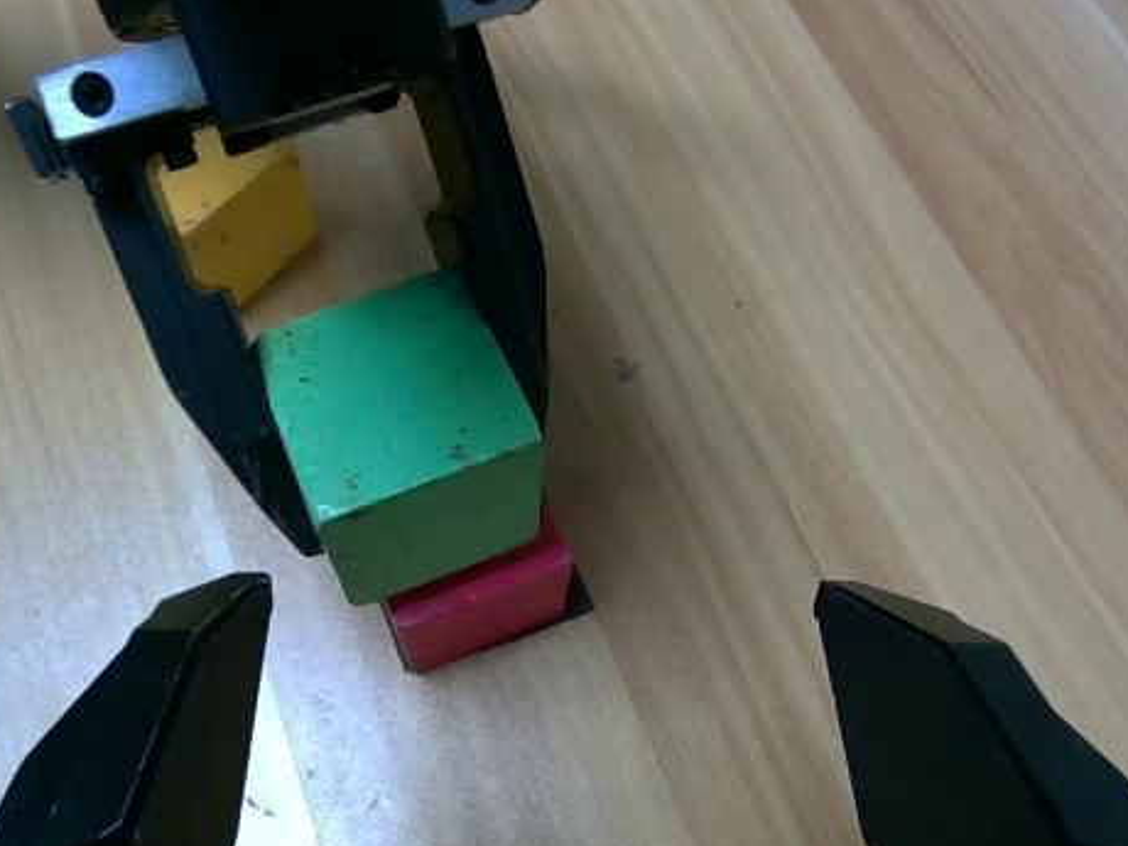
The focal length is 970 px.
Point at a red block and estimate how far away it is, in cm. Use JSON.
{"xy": [472, 611], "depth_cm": 21.3}
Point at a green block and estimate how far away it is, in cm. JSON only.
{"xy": [408, 427], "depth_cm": 17.3}
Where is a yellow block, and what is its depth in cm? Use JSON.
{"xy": [243, 221], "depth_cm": 26.1}
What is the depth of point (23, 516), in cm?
26.1
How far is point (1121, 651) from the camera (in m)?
0.235
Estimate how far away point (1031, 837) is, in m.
0.082
